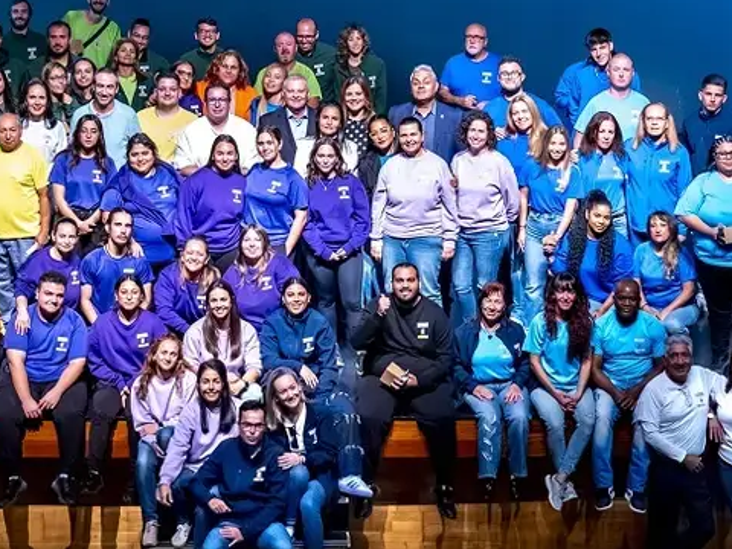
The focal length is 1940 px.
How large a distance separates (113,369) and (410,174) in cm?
192

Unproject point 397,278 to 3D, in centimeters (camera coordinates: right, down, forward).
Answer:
(16, 2, 961)

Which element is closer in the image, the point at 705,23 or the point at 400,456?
the point at 400,456

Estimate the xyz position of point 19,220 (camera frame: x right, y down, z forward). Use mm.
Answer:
(-1871, -294, 10500)

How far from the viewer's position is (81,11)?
12773mm

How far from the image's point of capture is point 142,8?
43.8 ft

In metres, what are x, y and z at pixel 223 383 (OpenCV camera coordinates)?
(-0.66, 0.51, 9.08)

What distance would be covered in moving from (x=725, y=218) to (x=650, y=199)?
19.7 inches

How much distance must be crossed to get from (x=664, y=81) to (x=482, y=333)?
4.15 meters

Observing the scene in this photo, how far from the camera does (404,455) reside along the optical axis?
32.4ft

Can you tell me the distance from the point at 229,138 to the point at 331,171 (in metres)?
0.58

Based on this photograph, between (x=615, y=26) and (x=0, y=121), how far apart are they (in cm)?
466

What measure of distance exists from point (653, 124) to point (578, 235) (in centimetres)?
73

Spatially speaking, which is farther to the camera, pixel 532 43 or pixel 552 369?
pixel 532 43

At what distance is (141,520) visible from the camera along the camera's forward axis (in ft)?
32.8

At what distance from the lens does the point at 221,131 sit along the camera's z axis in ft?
35.3

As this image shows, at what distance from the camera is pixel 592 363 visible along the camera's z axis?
9.60 meters

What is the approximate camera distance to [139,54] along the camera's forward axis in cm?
1171

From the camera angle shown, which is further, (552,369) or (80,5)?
(80,5)

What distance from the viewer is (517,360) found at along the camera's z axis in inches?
390

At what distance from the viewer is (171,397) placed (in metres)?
9.22
